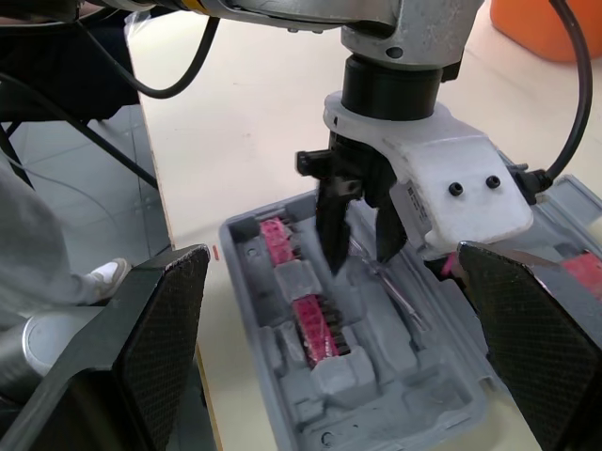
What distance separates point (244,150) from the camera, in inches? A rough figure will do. approx. 15 in
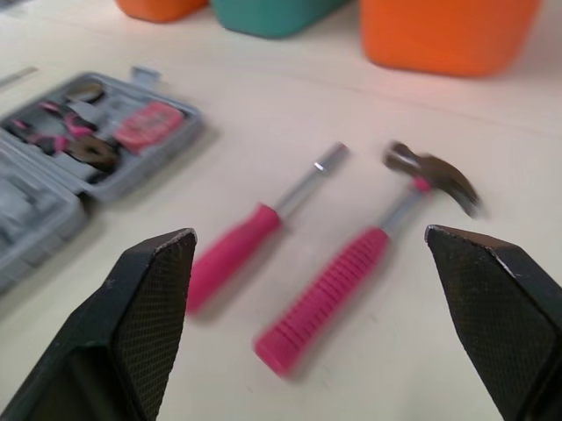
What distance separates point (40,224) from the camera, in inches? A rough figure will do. approx. 10 in
